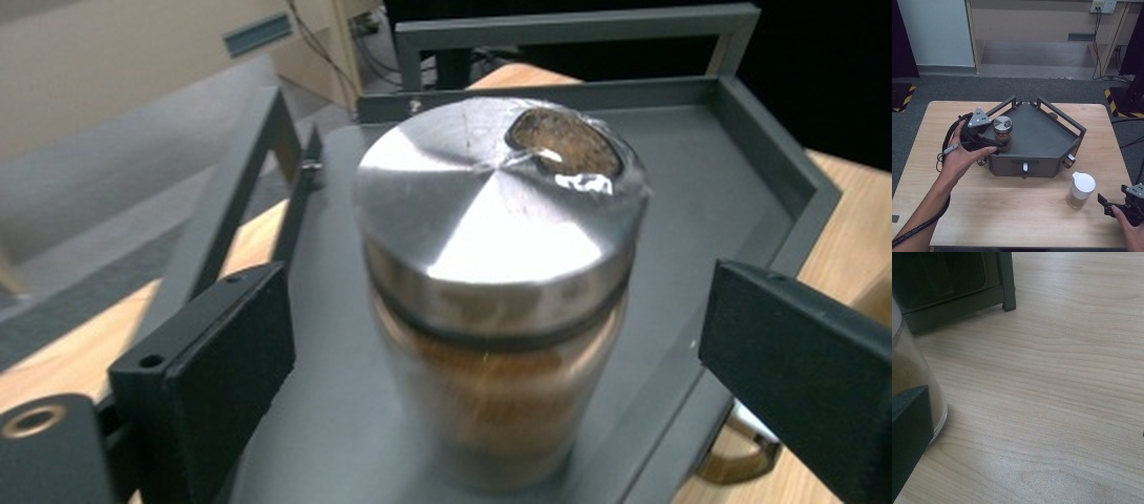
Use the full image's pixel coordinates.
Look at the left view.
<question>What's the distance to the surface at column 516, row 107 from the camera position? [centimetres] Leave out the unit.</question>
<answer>9.9</answer>
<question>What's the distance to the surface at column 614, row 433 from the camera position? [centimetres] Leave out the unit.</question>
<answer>15.2</answer>
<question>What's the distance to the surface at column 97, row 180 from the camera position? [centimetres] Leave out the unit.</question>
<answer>159.7</answer>
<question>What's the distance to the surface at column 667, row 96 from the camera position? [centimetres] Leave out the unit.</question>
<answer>26.6</answer>
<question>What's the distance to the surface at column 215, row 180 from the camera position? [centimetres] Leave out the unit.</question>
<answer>15.9</answer>
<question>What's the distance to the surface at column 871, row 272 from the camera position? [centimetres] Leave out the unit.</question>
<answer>32.4</answer>
